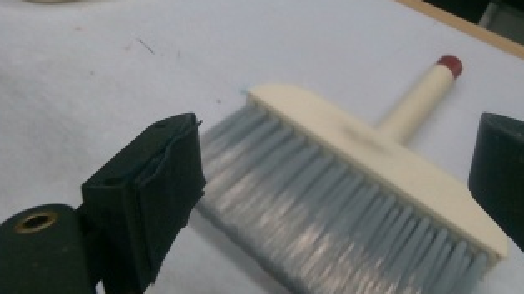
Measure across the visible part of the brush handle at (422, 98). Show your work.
Physical size ≈ 2.0 cm
Endpoints: (411, 89), (433, 107)
Size in pixels = √((433 - 411)² + (107 - 89)²) = 28 px
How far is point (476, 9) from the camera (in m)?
1.541
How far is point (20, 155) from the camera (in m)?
0.179
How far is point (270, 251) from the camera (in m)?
0.157
